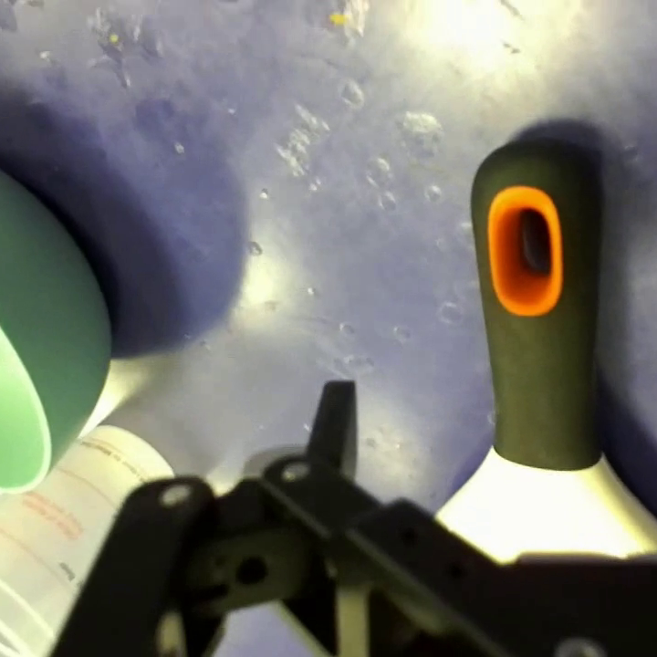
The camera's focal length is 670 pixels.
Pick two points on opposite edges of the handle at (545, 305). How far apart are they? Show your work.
Physical size: about 3.3 cm
Opposite edges: (482, 305), (596, 305)
Size in the image = 596 - 482 = 114 px
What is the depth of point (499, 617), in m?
0.075
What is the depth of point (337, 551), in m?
0.094
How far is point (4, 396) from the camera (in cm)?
33.6
